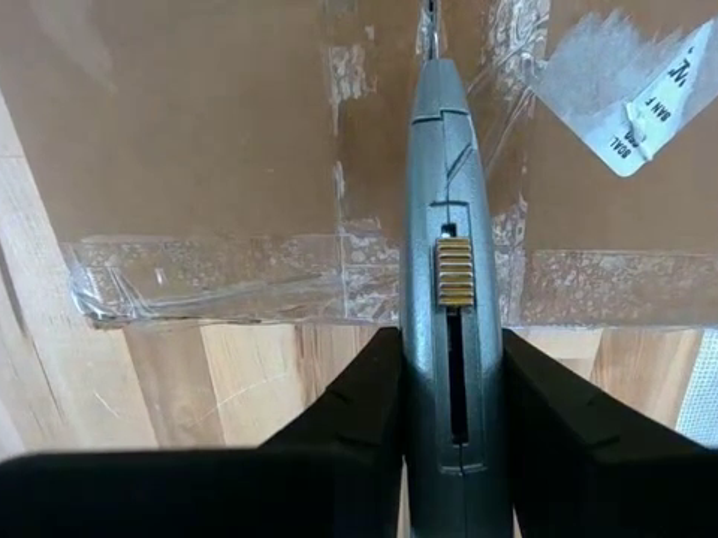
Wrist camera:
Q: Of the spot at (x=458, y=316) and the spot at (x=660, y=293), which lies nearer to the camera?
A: the spot at (x=458, y=316)
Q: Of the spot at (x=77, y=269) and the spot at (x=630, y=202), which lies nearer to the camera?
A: the spot at (x=630, y=202)
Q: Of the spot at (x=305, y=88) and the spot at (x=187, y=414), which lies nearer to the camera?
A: the spot at (x=305, y=88)
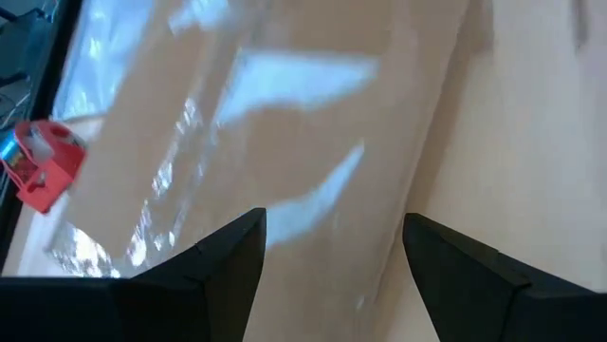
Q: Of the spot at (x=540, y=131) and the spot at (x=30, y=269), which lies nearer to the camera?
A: the spot at (x=540, y=131)
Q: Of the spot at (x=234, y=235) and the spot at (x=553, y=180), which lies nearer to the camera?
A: the spot at (x=234, y=235)
